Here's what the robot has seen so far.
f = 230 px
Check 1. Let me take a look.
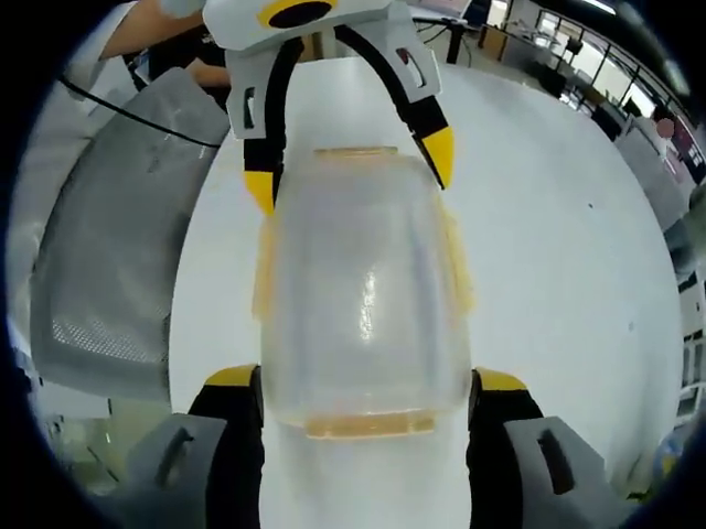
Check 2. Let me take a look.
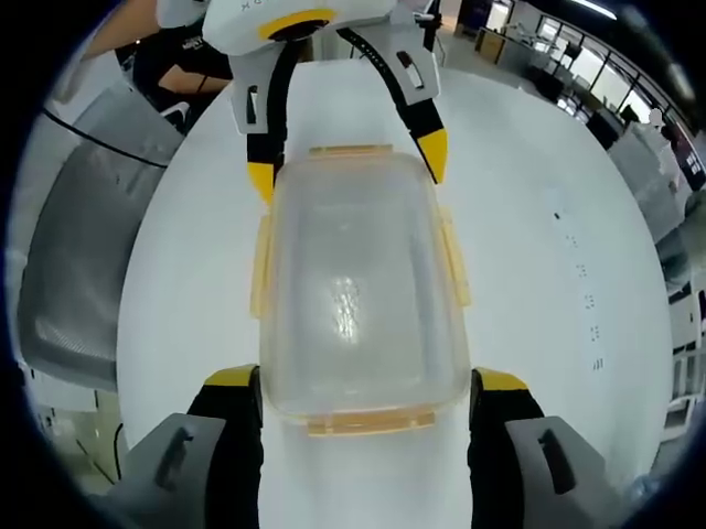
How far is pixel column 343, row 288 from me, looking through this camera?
About 0.165 meters.
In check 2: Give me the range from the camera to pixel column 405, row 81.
Approximately 0.097 meters.
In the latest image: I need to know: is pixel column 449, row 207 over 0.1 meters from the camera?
yes
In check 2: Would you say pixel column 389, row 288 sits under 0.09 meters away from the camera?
no
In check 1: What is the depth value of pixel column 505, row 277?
It's roughly 0.195 meters from the lens.
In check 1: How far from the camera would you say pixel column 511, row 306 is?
Looks like 0.184 meters.
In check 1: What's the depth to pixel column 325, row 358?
About 0.138 meters from the camera.
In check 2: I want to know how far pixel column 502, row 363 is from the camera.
I'd estimate 0.170 meters.
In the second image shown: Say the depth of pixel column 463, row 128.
Pixel column 463, row 128 sits about 0.292 meters away.
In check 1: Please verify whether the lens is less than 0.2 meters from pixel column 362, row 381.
yes
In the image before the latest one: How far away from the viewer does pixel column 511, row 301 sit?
I'd say 0.186 meters.
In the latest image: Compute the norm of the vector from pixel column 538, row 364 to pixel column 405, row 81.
They're about 0.259 meters apart.
